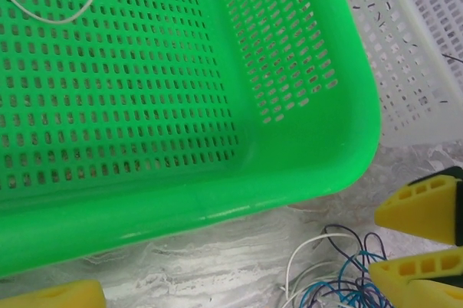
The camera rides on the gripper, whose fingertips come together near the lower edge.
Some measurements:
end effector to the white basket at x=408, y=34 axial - 199 mm
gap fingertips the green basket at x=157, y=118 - 157 mm
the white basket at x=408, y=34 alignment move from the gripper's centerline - 123 mm to the right, 77 mm up
